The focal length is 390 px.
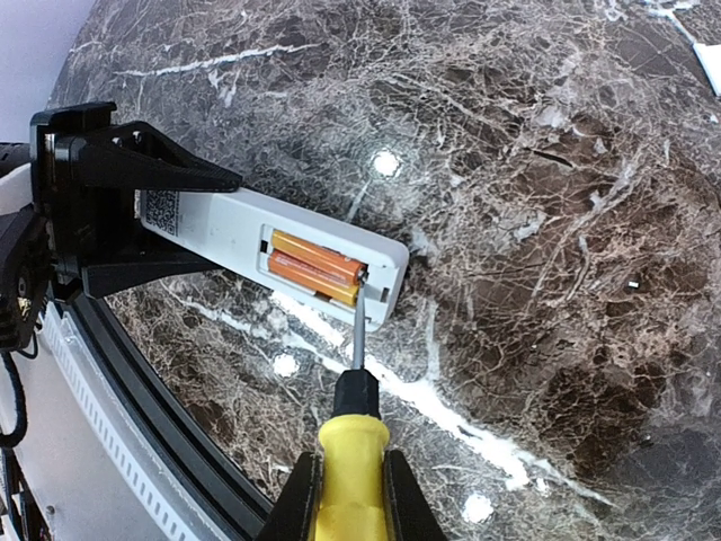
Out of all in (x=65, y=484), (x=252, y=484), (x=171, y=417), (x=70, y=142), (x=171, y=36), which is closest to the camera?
(x=70, y=142)

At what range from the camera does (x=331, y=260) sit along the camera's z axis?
0.154 m

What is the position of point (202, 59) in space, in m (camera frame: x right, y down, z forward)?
(-0.113, -0.162, 0.249)

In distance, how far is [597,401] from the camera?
12.7 cm

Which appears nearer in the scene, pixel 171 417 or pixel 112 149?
pixel 112 149

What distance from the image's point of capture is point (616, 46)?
0.125 m

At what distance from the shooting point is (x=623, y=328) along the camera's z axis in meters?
0.124

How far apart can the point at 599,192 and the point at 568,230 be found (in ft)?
0.070

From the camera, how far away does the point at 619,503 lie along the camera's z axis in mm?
116

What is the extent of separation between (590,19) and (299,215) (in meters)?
0.167

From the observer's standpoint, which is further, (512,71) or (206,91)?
(206,91)

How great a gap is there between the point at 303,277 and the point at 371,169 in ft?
0.201

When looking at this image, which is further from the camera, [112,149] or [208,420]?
[208,420]

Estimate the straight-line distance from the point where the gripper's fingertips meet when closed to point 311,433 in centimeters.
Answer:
9.9

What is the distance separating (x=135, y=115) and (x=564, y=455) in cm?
38.6

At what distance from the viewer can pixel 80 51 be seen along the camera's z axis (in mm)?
405

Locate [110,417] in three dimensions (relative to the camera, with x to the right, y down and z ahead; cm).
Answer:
(-20.9, 12.7, 27.7)

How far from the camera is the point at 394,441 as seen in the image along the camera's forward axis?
0.541ft

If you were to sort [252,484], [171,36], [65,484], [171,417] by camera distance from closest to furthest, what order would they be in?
[252,484]
[171,417]
[171,36]
[65,484]

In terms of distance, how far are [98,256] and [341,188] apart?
0.421ft

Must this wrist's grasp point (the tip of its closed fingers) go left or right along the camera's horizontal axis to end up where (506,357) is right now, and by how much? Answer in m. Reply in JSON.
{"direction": "right", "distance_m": 0.063}

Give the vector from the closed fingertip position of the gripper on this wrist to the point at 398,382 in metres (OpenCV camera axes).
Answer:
(0.021, -0.003, 0.073)

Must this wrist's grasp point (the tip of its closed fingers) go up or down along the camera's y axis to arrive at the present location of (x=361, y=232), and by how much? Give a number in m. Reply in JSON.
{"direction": "up", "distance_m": 0.068}

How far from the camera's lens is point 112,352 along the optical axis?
0.278m

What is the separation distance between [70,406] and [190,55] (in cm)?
36.6

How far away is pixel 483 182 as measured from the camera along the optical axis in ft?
0.505

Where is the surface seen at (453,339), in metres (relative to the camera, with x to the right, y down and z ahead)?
(0.043, 0.029, 0.157)
